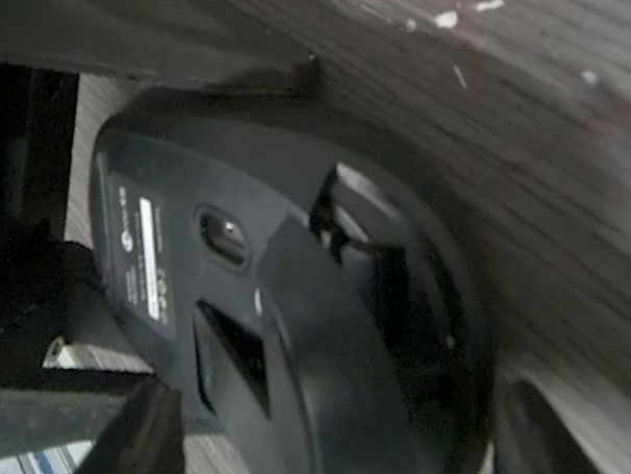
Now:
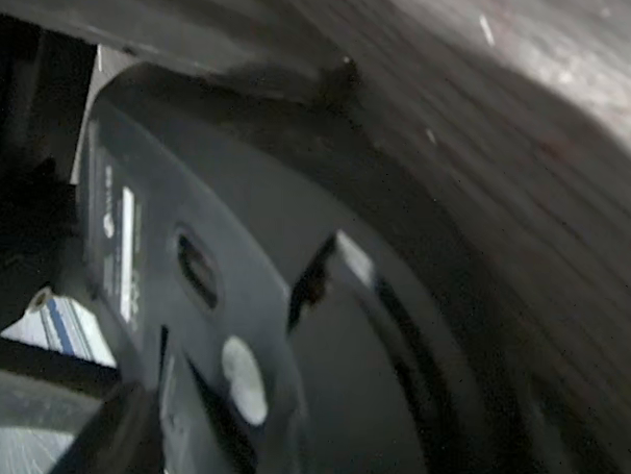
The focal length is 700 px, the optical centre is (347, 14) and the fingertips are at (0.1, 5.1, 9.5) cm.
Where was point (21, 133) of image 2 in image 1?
[17, 203]
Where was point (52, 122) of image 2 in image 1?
[43, 189]
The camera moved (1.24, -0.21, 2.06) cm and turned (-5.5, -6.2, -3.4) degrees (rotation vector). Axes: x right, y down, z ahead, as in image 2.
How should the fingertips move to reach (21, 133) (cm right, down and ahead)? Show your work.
In image 1: (17, 203)
Lens distortion: small
With the camera's turn undone = (17, 203) rotated by (5.5, 6.2, 3.4) degrees = (103, 110)
Shift in x = 103 − 21 = 82 px
Pixels from centre = 103 − 347 = -244 px
Depth = (focal length × move right − pixels from centre × move ahead) ÷ shift = (700 × 1.24 − (-244) × 2.06) ÷ 82 = (868 − (-502.64)) ÷ 82 = 1370.64 ÷ 82 = 16.7 cm
Right of the camera ≈ -7.8 cm
Down from the camera ≈ 2.6 cm
Offset = (right, down, depth) − fingertips = (-7.8, 2.6, 16.7) − (0.1, 5.1, 9.5) = (-7.9, -2.5, 7.2) cm
Between the fingers? no
